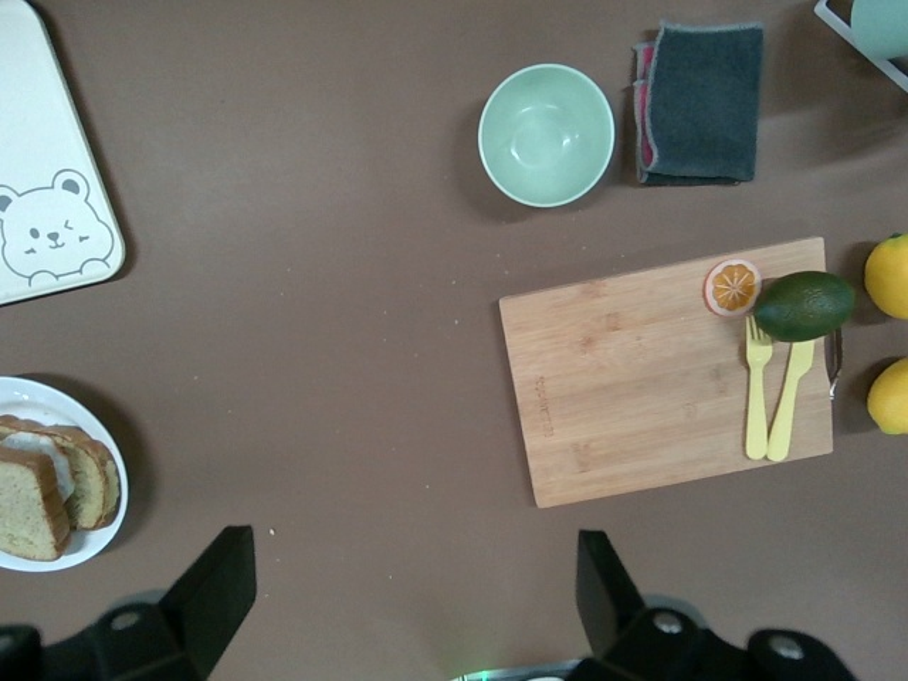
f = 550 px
If the camera pans steadily, which direction, left or right, keeps the avocado seen at 803,304 in view the longest?
Right
If the left arm grips the orange slice seen at 734,285 across its width and the right arm grips the green bowl seen at 546,134 the same way, which arm's gripper is open narrower, right arm or left arm?
Left arm
If each had a box made to fit it snugly and you swapped their boxes, which would rattle around loosely, the orange slice seen at 734,285 or the green bowl seen at 546,134?
The orange slice
If you pull the orange slice seen at 734,285 toward the centre of the photo, on which side of it are you, right or left?
Left
